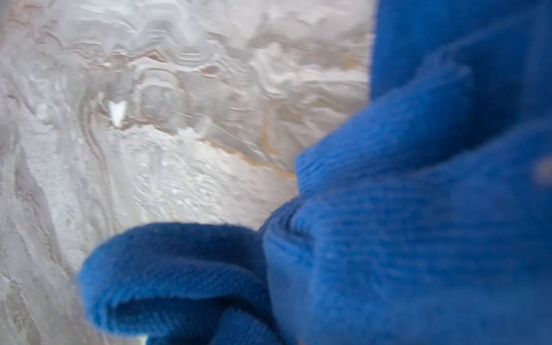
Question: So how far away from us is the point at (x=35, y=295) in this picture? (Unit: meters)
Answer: 0.265 meters

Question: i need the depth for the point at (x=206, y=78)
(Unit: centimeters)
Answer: 14.8 centimeters

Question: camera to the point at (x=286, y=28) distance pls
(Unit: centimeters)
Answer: 12.0 centimeters

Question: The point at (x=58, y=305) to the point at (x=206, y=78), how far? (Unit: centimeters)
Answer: 23.5 centimeters

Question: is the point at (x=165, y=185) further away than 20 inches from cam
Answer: no

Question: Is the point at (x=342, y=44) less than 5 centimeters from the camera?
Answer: no

